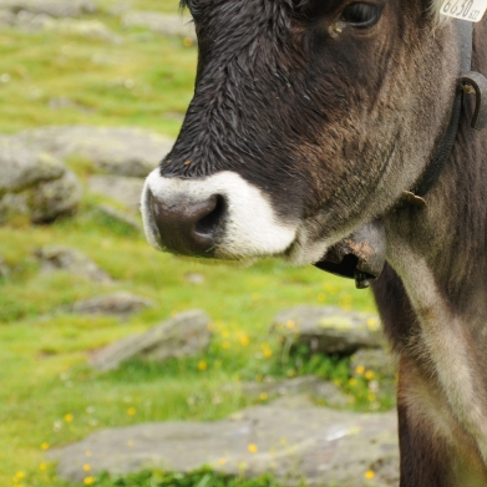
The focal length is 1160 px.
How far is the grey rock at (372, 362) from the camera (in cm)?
809.4
